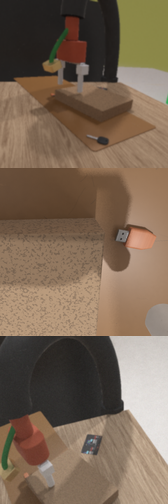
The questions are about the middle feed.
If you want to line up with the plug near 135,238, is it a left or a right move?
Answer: Should be right.
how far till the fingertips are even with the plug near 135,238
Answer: 3.2 cm more.
